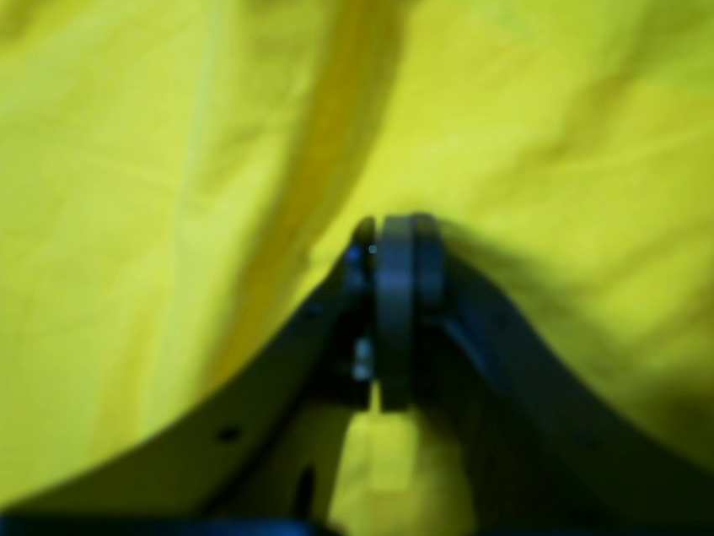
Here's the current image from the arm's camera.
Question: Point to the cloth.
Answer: x=76, y=183

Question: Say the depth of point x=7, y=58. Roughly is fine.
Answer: ~17 cm

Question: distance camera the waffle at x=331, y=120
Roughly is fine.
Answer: can't see any waffle

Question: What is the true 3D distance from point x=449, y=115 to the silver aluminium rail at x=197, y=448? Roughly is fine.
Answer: can't see any silver aluminium rail

